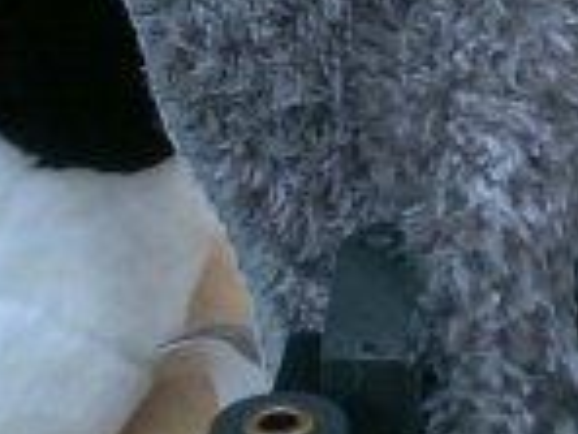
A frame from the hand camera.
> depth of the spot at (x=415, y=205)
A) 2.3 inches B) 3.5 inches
B) 3.5 inches
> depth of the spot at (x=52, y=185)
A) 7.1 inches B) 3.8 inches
A) 7.1 inches
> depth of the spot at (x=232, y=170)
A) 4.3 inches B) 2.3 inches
A) 4.3 inches
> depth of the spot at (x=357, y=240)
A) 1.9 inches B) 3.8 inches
B) 3.8 inches
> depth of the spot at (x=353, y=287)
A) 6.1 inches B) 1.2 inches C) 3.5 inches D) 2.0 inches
C) 3.5 inches
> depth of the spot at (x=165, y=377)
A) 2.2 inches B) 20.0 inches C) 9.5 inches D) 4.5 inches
C) 9.5 inches
